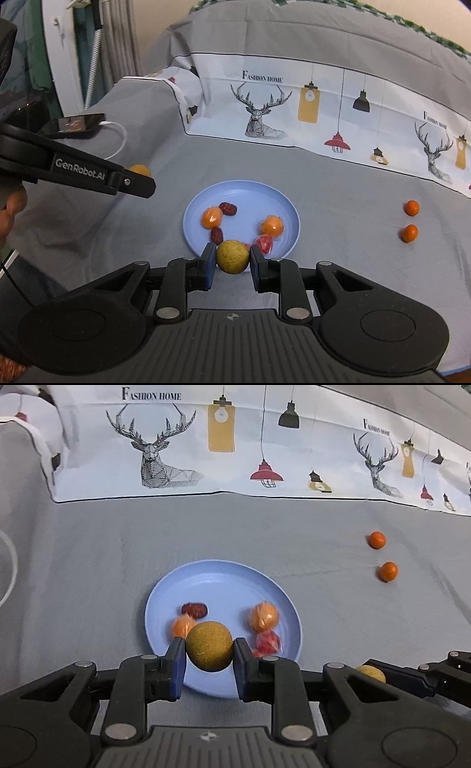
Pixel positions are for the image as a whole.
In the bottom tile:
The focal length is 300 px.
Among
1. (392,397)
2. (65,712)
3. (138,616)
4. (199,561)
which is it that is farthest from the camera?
(392,397)

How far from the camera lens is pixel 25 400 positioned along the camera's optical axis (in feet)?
1.231

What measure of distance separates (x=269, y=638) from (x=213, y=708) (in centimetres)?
10.7

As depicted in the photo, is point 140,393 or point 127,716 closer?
point 127,716

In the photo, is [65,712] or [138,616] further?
[138,616]

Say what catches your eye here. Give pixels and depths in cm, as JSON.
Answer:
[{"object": "blue plate", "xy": [220, 581], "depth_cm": 41.9}, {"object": "yellow-brown round fruit", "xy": [209, 646], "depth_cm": 13.2}, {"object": "dark red date", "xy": [195, 610], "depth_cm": 36.8}, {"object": "grey cover", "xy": [79, 545], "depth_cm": 41.1}]

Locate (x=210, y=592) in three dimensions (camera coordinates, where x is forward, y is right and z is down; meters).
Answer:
(0.405, -0.034, 0.022)

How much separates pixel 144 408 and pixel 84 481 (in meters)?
0.195

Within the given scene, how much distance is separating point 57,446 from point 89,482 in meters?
0.098

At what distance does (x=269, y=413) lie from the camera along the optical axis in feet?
2.002

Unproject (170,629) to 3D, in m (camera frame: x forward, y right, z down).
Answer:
(0.351, -0.077, 0.064)

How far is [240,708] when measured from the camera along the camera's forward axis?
0.315 meters

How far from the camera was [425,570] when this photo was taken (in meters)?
0.570

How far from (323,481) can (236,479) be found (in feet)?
0.746

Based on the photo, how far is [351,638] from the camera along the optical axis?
1.361 ft

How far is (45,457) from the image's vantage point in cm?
39.3

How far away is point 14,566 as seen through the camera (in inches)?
8.30

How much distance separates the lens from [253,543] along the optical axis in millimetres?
500
